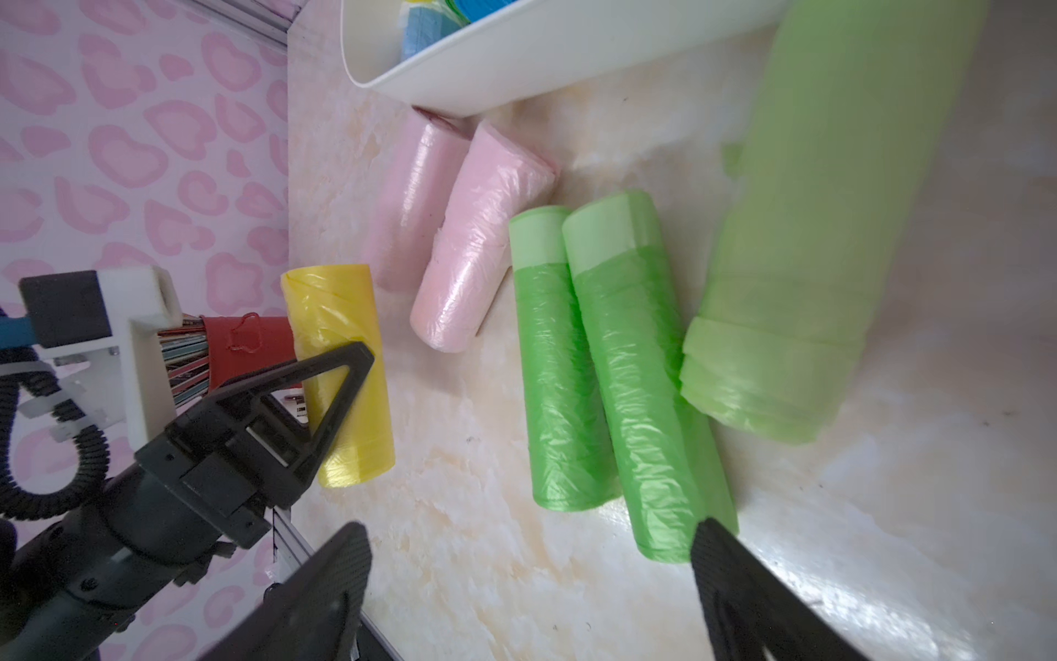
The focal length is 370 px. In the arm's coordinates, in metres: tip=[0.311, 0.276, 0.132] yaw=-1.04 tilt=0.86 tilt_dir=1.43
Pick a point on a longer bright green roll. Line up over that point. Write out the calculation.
Longer bright green roll: pixel (867, 65)
Spot straight below the gripper: (655, 469)
Offset right in the picture ≈ 0.067 m
Offset up in the picture ≈ 0.122 m
Picture right, in the arm's axes = (cos(yaw), sin(yaw)) = (cos(-1.04), sin(-1.04)) = (0.506, -0.862)
Picture up, in the arm's axes = (-sin(yaw), cos(yaw)) = (0.862, 0.506)
Move = offset right × picture right + offset up × picture up = 0.067 × (0.506, -0.862) + 0.122 × (0.862, 0.506) = (0.139, 0.004) m
Target = tip + move = (0.311, 0.276) + (0.139, 0.004) = (0.450, 0.280) m
Length of the move = √(0.139² + 0.004²) = 0.139 m
Lined up already (within 0.02 m)? 0.139 ≥ 0.02, so no
